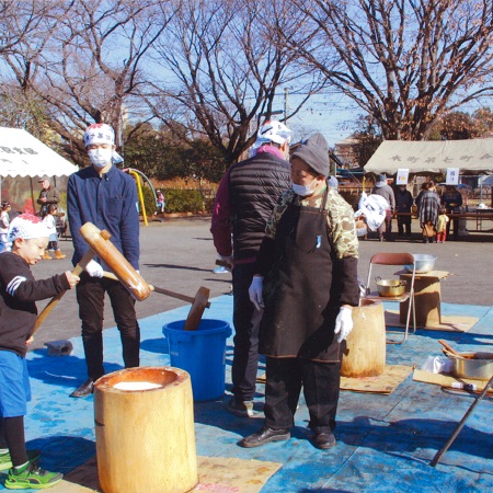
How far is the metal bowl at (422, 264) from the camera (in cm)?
697.7
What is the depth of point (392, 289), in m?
6.469
